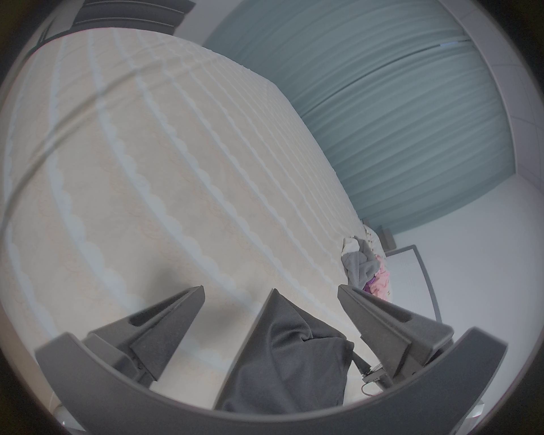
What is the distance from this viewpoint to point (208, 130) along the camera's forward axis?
21.8 centimetres

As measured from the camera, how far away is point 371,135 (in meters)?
1.09

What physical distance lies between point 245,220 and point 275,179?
0.489 feet

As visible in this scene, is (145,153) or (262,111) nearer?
(145,153)

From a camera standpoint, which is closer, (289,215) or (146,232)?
(146,232)

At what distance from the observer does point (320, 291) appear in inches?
11.66

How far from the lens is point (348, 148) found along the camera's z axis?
1240 millimetres

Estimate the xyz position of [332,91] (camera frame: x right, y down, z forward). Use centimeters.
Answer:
(54.8, -113.6, 100.6)

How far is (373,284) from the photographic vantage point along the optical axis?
0.51 meters

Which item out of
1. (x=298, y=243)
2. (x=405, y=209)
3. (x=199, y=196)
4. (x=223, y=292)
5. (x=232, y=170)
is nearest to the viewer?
(x=223, y=292)

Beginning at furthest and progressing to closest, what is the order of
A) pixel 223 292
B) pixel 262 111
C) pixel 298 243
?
pixel 262 111
pixel 298 243
pixel 223 292

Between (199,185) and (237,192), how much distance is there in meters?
0.06

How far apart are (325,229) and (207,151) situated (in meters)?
0.39

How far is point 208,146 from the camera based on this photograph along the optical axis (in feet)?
0.69

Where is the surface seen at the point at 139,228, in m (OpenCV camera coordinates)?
(-0.124, 0.010, 0.109)

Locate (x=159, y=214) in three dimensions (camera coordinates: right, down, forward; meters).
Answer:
(-0.115, -0.003, 0.128)

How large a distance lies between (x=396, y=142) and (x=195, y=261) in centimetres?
169.4

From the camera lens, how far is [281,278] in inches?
8.86

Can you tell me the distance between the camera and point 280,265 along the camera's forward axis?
0.766ft

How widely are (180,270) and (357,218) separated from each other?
1.33 meters

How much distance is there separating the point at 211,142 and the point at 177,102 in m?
0.10

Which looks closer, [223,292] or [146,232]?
[146,232]

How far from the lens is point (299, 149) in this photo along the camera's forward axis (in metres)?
0.58
